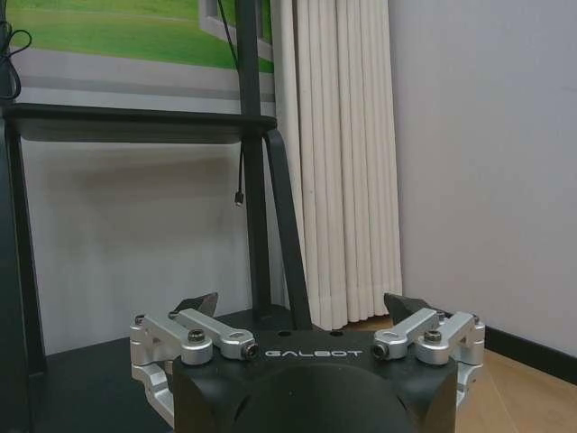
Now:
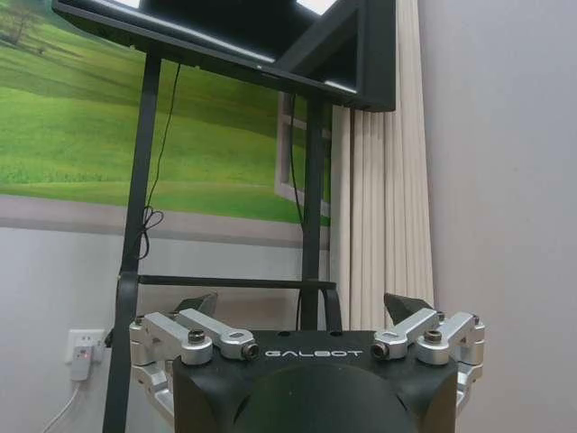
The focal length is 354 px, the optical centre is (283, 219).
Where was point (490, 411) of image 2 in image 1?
[450, 255]
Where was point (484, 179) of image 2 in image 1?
out of view
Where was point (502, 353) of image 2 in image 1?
[465, 193]
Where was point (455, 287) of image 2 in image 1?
[417, 132]
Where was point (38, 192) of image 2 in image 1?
out of view
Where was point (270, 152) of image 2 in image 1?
out of view
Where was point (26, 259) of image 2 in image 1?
out of view
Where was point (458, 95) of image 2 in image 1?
out of view
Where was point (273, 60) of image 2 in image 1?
out of view
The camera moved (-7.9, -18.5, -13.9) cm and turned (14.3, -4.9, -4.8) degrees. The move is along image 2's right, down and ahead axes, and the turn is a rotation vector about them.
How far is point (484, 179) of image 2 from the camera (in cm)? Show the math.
Match in image 1: out of view, so can't triangulate
Estimated depth ≈ 111.0 cm
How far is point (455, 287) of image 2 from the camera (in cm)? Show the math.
Match in image 1: (417, 132)
Lens distortion: small
With the camera's turn undone = (417, 132) rotated by (-14.3, 4.9, 4.8) degrees = (452, 233)
Disparity in y = 233 − 287 = -54 px
Pixels from centre = 233 − 219 = 14 px
Depth = (focal length × move down − pixels from centre × move ahead) / disparity = (354 × (-18.5) − 14 × (-13.9)) / (-54) = (-6549 − (-194.6)) / (-54) = -6354.4 / (-54) = 117.7 cm
